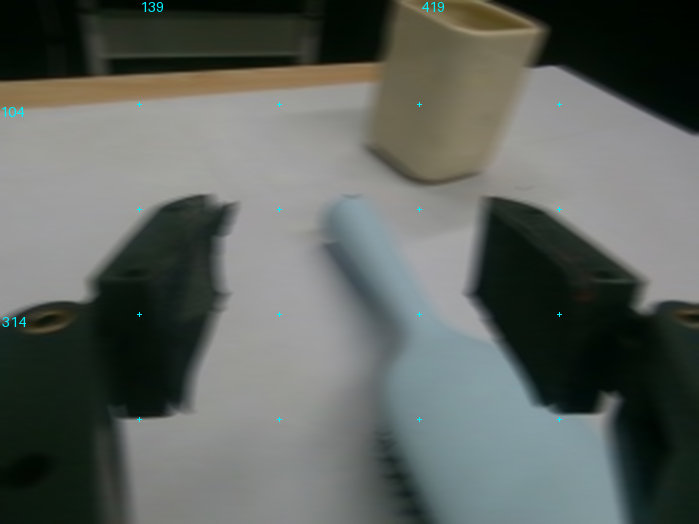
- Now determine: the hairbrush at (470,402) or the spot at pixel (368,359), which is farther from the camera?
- the spot at pixel (368,359)
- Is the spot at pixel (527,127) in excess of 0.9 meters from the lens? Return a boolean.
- false
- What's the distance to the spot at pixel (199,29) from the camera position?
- 1.57 meters
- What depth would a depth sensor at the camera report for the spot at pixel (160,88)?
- 0.44 meters
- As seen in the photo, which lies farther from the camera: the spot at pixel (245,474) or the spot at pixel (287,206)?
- the spot at pixel (287,206)
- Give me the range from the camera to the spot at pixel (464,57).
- 0.29 meters
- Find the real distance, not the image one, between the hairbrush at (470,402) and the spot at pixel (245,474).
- 0.09 meters
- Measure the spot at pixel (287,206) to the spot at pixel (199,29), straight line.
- 1.55 meters
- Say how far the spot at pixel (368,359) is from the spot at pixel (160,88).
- 0.36 meters
